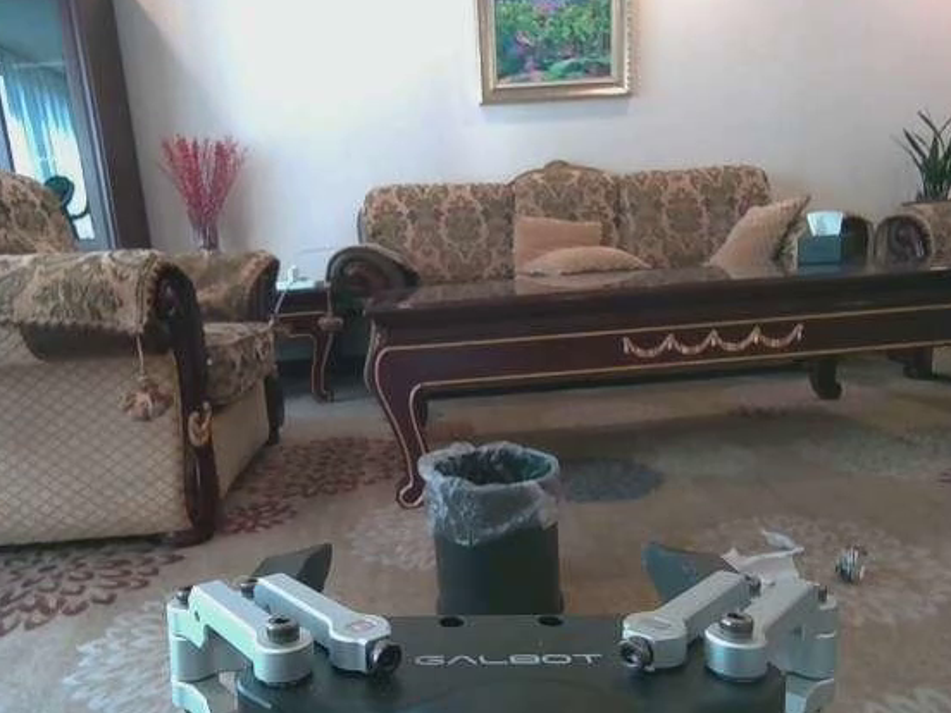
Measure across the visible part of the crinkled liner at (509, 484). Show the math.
Actual size ≈ 22.4 cm
Endpoints: (425, 502), (559, 475)
Size in the image = sqrt((559 - 425)^2 + (502 - 475)^2) = 137 px
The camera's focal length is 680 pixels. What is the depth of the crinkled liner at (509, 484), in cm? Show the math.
Distance from the camera = focal length * actual size / size in the image = 680 * 22.4 / 137 = 111.2 cm
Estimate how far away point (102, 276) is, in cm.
130.3
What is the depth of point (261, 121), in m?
3.547
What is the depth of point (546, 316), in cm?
164.4
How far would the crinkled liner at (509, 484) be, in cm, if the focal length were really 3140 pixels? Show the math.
Distance from the camera = focal length * actual size / size in the image = 3140 * 22.4 / 137 = 513.4 cm
